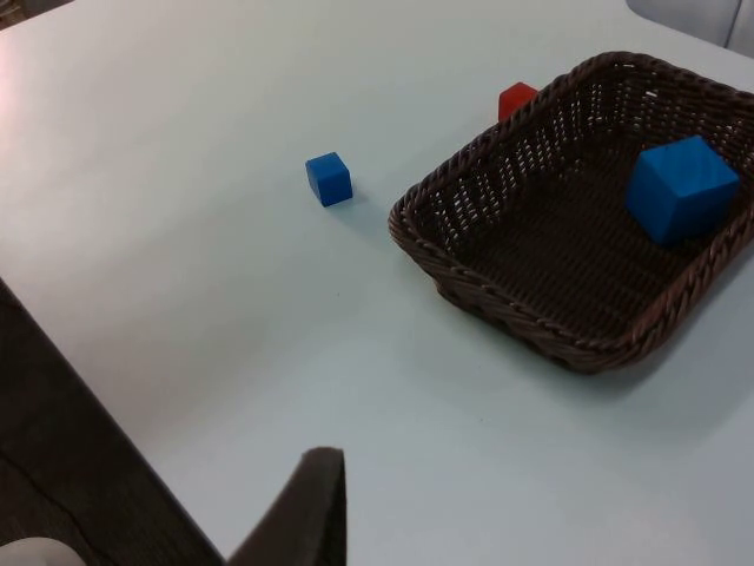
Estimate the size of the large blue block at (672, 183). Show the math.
Real size ~ 7.3 cm
Edges: (641, 153), (715, 226)
Size in the image = sqrt((715 - 641)**2 + (226 - 153)**2) = 104 px
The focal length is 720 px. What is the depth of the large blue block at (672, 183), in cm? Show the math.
Depth = focal length * real size / size in the image = 720 * 7.3 / 104 = 50.5 cm
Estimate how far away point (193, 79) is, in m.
0.732
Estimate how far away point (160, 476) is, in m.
0.434
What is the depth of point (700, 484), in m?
0.410
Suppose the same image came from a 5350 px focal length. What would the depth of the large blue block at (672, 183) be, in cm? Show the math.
Depth = focal length * real size / size in the image = 5350 * 7.3 / 104 = 375.5 cm
